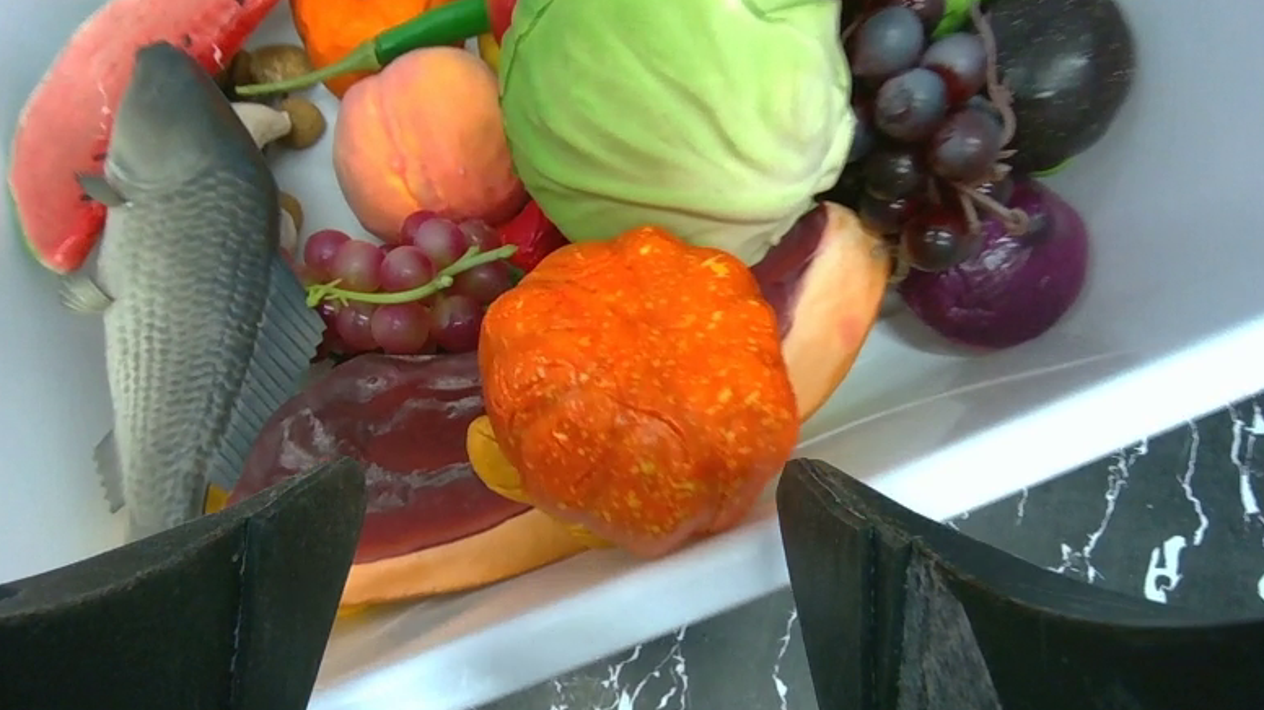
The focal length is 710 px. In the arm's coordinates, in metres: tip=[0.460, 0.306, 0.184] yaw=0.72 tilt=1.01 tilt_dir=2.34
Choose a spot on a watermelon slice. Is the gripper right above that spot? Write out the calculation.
Watermelon slice: pixel (207, 23)
Going straight down, the gripper lands at: (573, 471)
Error right in the picture ≈ -0.149 m
Error up in the picture ≈ 0.172 m
Picture right, in the arm's axes = (cos(yaw), sin(yaw)) = (cos(0.72), sin(0.72)) = (0.752, 0.659)
Picture up, in the arm's axes = (-sin(yaw), cos(yaw)) = (-0.659, 0.752)
Move = error right × picture right + error up × picture up = -0.149 × (0.752, 0.659) + 0.172 × (-0.659, 0.752) = (-0.225, 0.031) m
Goal = tip + move = (0.460, 0.306) + (-0.225, 0.031) = (0.235, 0.337) m
Distance to move = √((-0.225)² + 0.031²) = 0.227 m
Lined up (within 0.02 m)? 0.227 ≥ 0.02, so no
